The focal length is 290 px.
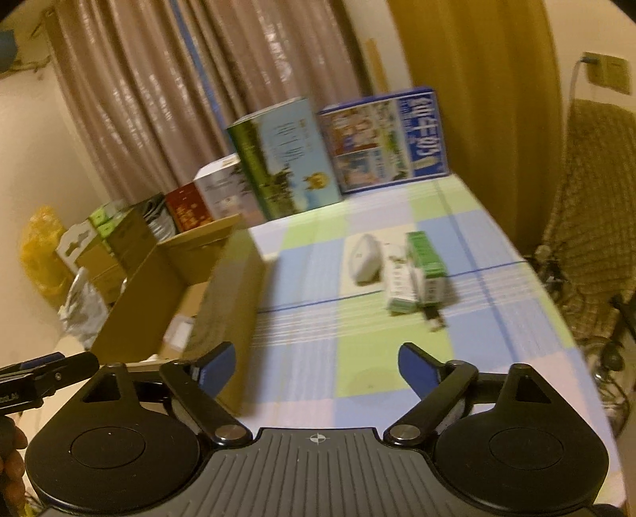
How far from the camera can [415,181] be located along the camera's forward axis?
2.267 feet

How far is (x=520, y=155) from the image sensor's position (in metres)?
0.697

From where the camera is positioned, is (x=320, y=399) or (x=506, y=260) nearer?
(x=320, y=399)

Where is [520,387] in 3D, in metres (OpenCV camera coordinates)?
(0.062, 0.034, 0.070)

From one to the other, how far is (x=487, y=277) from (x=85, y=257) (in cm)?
150.3

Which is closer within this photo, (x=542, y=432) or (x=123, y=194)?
(x=542, y=432)

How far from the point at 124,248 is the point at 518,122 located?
1618 millimetres

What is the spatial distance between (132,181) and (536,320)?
7.107 feet

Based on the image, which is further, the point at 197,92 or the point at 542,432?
the point at 197,92

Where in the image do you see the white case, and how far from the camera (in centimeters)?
[364, 259], 44.9 centimeters

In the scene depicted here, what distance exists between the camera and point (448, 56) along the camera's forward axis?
55.1cm

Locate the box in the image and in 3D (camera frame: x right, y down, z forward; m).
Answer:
(215, 286), at (-0.136, 0.016, 0.381)

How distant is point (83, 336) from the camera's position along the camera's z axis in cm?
97.1

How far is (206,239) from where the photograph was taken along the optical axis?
559mm

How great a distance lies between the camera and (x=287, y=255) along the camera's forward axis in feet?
2.010

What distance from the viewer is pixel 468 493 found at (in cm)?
3.6

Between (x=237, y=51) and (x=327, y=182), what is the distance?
1.122 m

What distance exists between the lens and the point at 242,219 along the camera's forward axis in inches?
20.89

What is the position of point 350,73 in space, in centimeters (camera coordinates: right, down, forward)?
(16.8, -100.9, 123.9)
